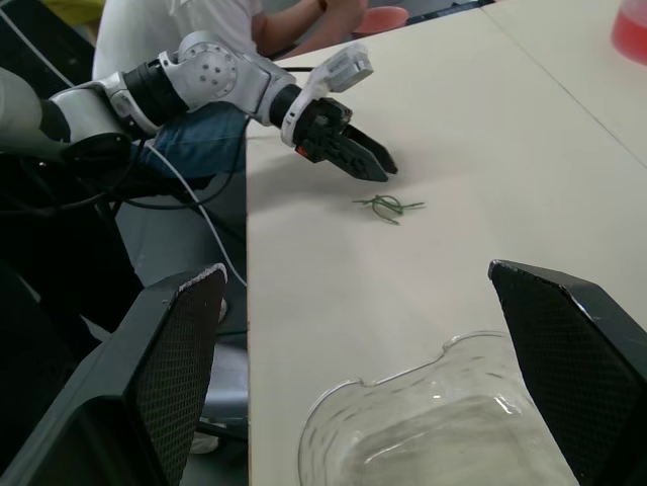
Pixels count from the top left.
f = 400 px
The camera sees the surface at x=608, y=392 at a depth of 62 mm.
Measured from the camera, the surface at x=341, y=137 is 392 mm away.
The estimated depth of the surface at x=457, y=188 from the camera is 399 mm.
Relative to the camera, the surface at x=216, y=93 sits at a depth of 401 mm.
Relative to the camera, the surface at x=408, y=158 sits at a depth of 439 mm.
